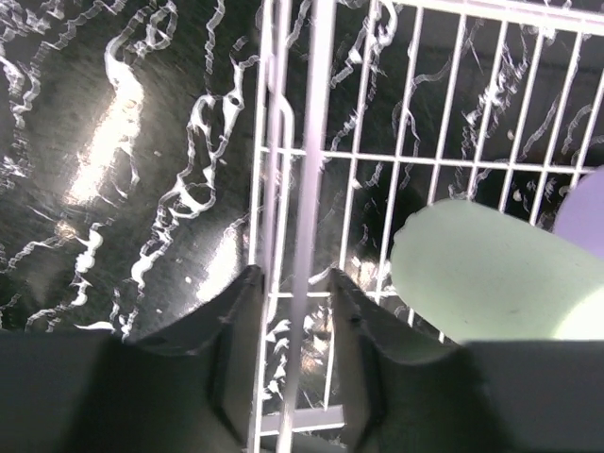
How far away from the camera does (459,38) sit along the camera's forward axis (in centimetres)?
24.7

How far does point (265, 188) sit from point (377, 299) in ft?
0.41

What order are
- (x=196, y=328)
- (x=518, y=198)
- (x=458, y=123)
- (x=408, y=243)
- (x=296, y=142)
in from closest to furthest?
(x=196, y=328) → (x=408, y=243) → (x=296, y=142) → (x=458, y=123) → (x=518, y=198)

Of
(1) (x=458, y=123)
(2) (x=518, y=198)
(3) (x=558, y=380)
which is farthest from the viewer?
(2) (x=518, y=198)

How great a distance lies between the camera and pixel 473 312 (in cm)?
17.3

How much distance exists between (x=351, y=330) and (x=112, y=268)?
0.19 m

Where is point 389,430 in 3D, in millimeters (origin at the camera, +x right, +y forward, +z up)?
(16, 67, -37)

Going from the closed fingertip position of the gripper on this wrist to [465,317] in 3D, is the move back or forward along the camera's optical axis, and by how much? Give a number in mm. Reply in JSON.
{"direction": "forward", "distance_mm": 27}

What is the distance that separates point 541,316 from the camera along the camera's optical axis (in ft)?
0.49

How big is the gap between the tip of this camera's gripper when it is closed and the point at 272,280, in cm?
11.8

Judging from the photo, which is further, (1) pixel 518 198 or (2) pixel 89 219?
(1) pixel 518 198

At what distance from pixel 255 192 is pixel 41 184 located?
126mm

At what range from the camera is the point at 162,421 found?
50 mm

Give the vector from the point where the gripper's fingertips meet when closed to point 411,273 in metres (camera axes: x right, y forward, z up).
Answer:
(0.064, 0.063, -0.006)

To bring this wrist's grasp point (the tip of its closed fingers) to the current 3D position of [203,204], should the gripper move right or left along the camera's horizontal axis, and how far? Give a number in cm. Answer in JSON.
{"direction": "left", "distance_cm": 6.3}

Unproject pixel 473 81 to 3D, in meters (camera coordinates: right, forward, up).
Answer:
(0.120, 0.257, 0.105)

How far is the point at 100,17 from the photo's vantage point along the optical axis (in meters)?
0.20

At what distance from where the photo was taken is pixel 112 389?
0.04m

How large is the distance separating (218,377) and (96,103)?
0.668 ft

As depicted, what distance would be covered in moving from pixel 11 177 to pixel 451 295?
25.4cm

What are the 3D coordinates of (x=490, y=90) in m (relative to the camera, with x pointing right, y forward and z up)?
(0.134, 0.262, 0.100)

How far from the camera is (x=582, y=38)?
0.27m

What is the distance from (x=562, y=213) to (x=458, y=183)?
0.07 metres

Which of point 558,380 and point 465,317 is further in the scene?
point 465,317

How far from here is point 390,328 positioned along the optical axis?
8.7cm

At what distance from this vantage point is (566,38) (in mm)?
264

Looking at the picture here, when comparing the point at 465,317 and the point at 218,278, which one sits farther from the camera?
the point at 218,278
